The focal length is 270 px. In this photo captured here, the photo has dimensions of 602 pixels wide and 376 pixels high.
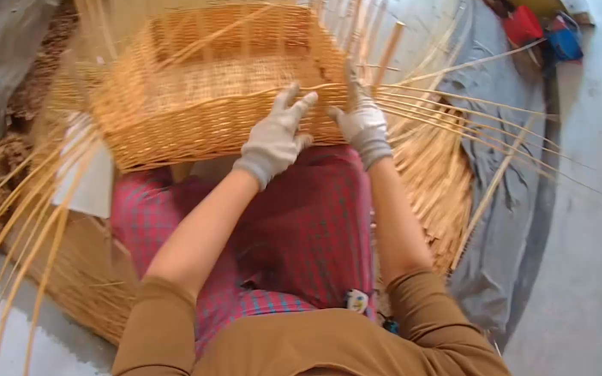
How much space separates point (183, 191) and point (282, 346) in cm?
43.9

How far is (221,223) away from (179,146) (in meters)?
0.241

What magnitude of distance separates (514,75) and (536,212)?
2.576 feet

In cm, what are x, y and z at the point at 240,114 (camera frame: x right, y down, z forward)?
(-11.4, -14.1, 47.9)

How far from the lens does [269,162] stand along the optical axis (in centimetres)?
39.5

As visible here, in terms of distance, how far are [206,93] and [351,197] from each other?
0.484 metres

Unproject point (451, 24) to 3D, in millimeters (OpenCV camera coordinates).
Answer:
(802, -890, 1042)

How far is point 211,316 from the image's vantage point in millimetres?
444

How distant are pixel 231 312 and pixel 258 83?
59.3 centimetres

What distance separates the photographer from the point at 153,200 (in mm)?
433

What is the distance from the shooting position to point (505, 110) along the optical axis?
101.9cm

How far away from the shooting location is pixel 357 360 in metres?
0.212

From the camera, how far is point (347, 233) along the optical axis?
1.585 ft

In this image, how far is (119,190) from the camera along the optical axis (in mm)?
446

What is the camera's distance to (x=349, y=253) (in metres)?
0.485

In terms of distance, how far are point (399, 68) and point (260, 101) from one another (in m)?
0.775

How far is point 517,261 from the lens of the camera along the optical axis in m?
0.947

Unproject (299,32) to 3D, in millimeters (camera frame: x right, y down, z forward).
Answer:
(-3, -544, 808)
